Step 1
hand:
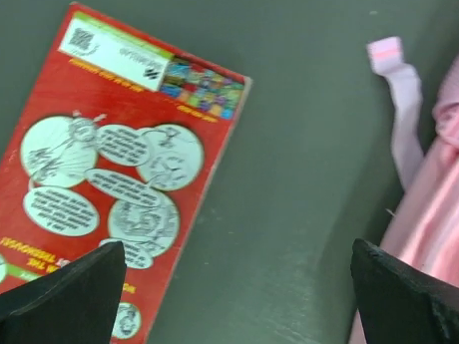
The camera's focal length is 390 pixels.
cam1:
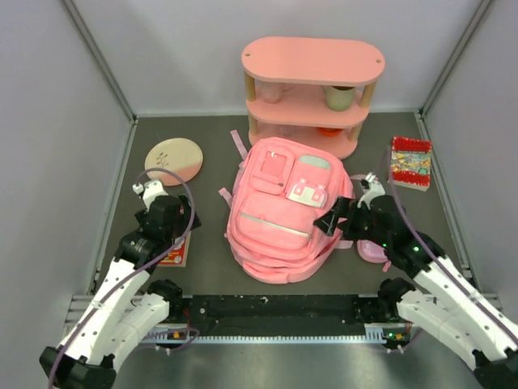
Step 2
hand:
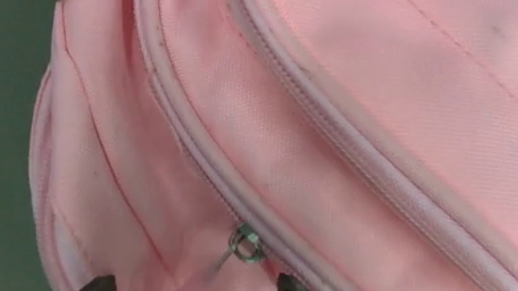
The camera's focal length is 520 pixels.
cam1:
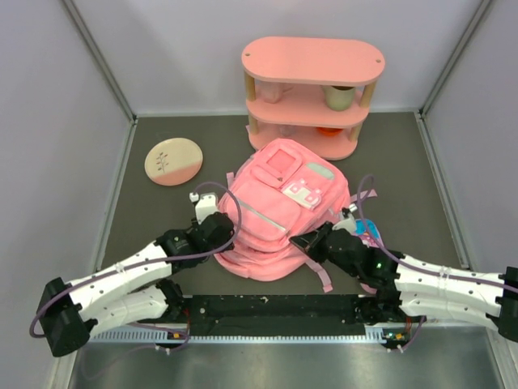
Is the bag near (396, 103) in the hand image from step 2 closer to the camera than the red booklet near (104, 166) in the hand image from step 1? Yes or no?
Yes
